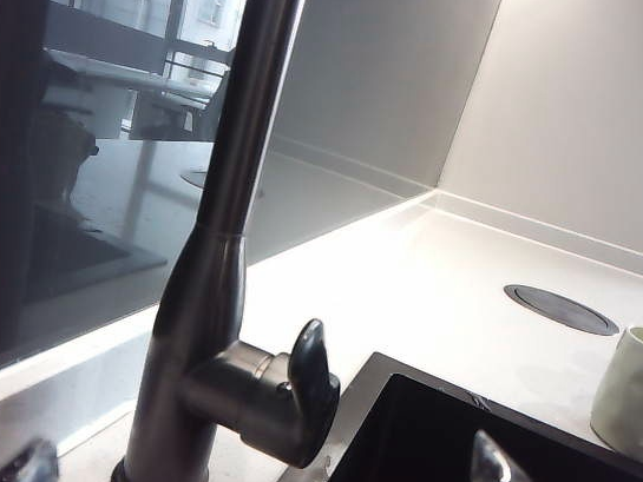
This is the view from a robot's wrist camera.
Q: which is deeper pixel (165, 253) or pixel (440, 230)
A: pixel (440, 230)
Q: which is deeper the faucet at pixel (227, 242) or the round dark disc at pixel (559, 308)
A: the round dark disc
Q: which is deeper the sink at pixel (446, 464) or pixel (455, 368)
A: pixel (455, 368)
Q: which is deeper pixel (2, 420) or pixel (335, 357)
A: pixel (335, 357)
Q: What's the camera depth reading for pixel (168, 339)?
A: 241 mm
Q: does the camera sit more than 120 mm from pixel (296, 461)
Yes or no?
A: yes
